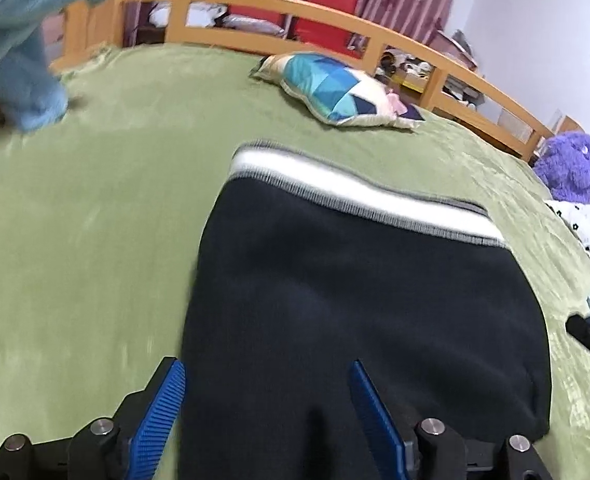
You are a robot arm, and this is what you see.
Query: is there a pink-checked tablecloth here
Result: No.
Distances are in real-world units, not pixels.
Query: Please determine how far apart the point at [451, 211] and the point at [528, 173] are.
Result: The estimated distance from the point at [528, 173] to the point at [451, 211] is 1.287 metres.
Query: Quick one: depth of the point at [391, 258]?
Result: Measured from the camera, the point at [391, 258] is 0.253 metres away.
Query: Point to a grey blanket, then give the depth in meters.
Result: This image doesn't seem to have a grey blanket in it.
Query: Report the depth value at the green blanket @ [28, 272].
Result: The camera sees the green blanket @ [28, 272] at a depth of 0.197 metres.
